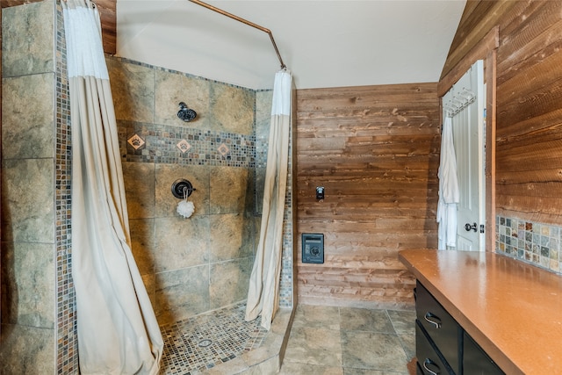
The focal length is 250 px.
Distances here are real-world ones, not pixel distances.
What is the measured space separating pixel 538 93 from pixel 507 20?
53cm

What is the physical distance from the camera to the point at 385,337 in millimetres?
2020

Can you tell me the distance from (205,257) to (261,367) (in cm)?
93

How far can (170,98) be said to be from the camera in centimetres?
198

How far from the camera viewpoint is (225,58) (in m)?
2.12

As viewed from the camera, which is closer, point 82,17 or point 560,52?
point 560,52

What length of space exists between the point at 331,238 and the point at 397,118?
1321 mm

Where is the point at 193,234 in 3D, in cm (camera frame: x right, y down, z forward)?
(-72, 38, 208)

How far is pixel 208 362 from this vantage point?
153cm

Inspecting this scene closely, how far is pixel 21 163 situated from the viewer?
126cm

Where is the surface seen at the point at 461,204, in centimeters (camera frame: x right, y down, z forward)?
(129, 12, 179)

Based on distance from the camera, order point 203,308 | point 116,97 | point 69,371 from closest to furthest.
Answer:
1. point 69,371
2. point 116,97
3. point 203,308

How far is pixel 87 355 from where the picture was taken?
4.26ft

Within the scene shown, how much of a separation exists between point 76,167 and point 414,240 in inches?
104

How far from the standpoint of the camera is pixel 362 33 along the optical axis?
2.02 meters

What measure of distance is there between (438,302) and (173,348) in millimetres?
1623

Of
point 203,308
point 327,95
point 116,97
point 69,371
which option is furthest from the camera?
point 327,95

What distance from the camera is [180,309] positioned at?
6.64ft

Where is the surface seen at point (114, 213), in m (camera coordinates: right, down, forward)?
(-0.88, 0.14, 1.33)

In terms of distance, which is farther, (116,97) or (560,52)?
(116,97)

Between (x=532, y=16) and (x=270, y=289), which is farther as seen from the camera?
(x=270, y=289)

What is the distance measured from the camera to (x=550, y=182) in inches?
42.2

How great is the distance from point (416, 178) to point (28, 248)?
2.82m
